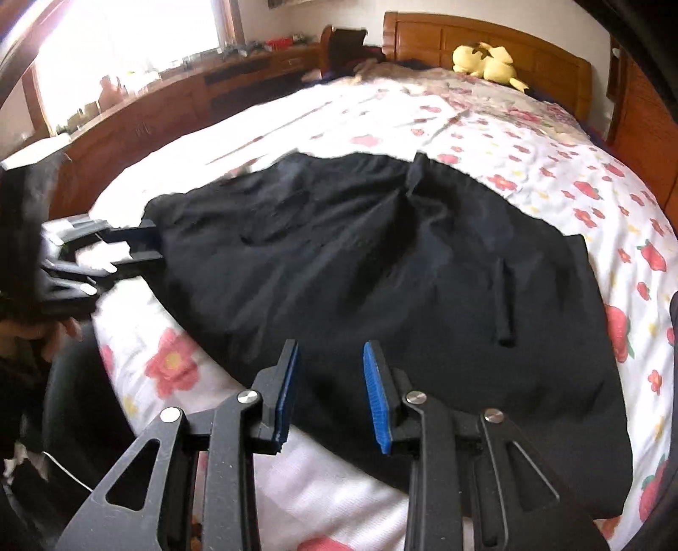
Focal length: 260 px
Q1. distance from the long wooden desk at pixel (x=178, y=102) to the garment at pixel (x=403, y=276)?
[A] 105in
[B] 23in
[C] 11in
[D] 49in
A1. [D]

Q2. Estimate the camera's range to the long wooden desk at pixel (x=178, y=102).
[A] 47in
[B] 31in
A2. [B]

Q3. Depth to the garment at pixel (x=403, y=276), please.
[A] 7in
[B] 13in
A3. [A]

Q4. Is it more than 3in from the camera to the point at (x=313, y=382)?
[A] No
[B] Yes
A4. [B]

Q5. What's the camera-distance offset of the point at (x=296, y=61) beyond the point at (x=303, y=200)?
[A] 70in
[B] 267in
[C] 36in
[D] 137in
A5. [C]

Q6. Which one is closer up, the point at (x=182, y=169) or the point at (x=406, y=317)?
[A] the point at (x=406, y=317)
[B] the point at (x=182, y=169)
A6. [A]

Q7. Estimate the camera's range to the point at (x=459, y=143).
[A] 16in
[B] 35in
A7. [A]

